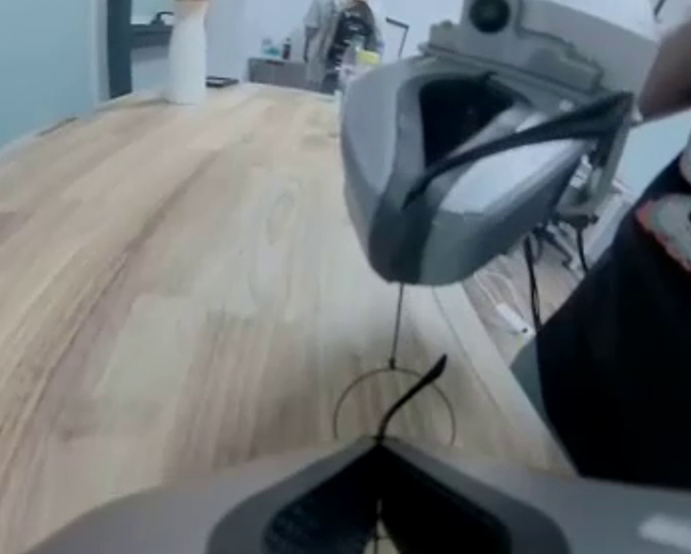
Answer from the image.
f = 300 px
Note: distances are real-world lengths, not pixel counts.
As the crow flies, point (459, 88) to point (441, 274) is 90 millimetres.
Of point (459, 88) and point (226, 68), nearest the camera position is point (459, 88).
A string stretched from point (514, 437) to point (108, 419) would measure 249 millimetres.
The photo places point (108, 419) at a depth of 134 millimetres.
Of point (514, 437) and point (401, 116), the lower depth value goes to point (401, 116).
